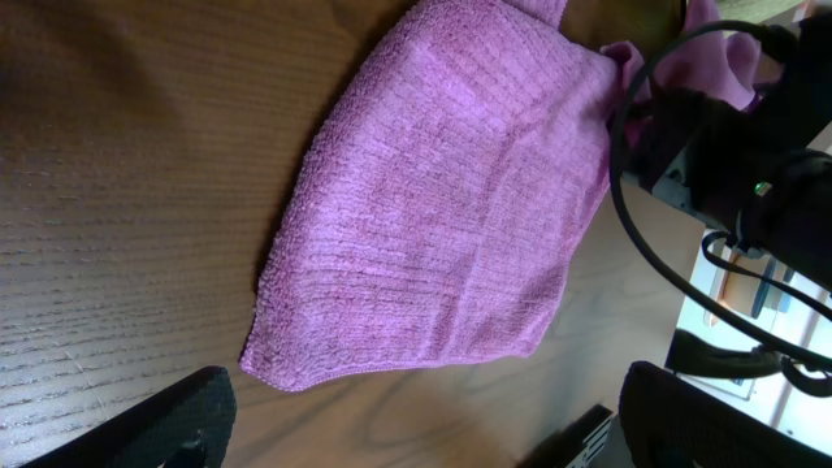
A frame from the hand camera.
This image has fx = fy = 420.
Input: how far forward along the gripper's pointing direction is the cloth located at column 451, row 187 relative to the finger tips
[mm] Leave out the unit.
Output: 162
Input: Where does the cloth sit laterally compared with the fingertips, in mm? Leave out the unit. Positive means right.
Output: +19
